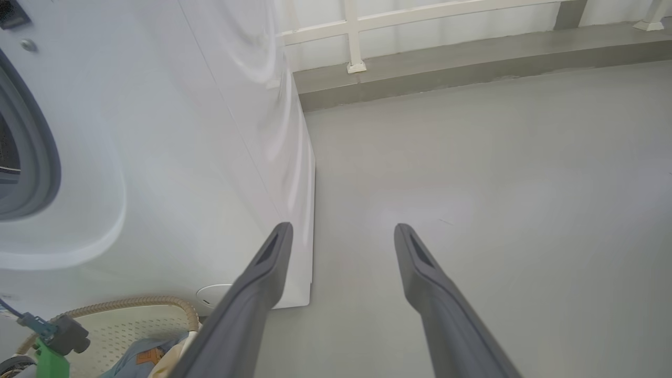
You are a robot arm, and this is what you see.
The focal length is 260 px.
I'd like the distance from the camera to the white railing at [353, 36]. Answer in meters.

0.847 meters

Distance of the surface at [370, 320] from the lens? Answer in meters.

0.396 meters

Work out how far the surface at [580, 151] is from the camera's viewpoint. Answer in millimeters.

566 millimeters

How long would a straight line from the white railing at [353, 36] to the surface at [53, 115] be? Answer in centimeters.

84.0 centimeters

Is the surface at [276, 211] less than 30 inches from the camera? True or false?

true

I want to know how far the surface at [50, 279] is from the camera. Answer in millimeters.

326 millimeters

